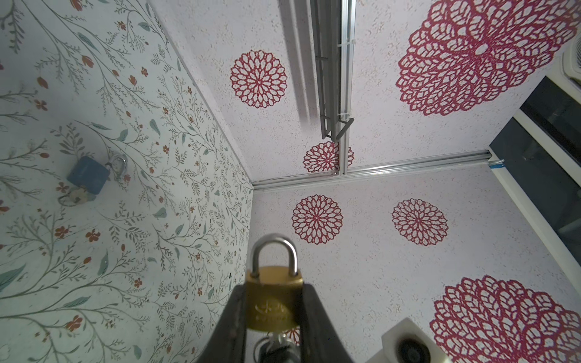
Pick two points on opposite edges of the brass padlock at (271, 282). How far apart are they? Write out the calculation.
Real span ≈ 2.3 cm
Edge pixels: (245, 281), (302, 284)
Apparent span = √((302 − 245)² + (284 − 281)²) = 57 px
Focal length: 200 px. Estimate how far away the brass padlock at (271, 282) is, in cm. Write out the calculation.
Distance = focal length × real span / apparent span = 200 × 2.3 / 57 = 8.1 cm
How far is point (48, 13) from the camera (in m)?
0.26
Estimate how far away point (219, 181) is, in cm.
63.8
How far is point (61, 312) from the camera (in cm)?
23.4
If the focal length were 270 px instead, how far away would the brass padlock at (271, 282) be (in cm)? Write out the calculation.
Distance = focal length × real span / apparent span = 270 × 2.3 / 57 = 10.9 cm
